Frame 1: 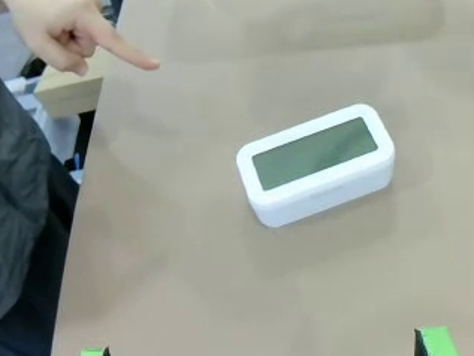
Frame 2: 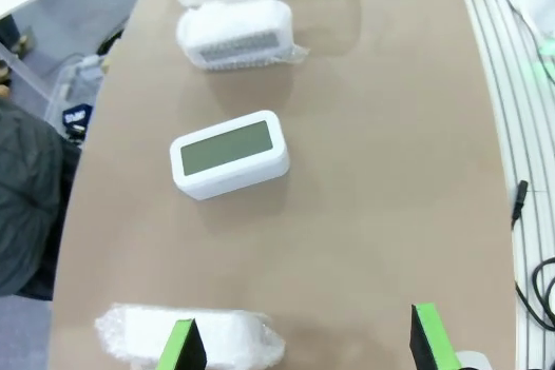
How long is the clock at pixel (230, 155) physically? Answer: About 0.138 m.
